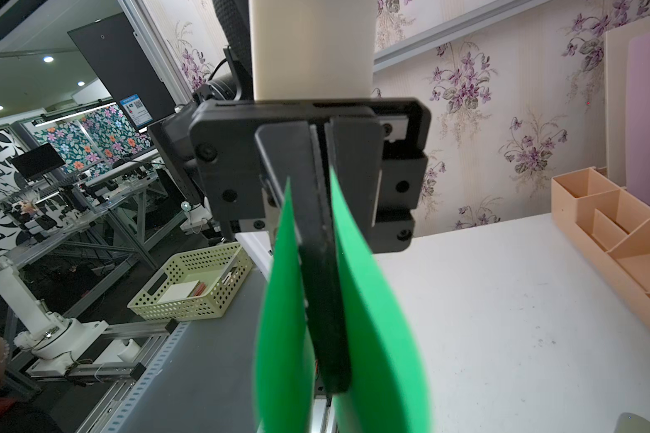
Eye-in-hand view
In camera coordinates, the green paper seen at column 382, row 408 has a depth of 5.0cm.
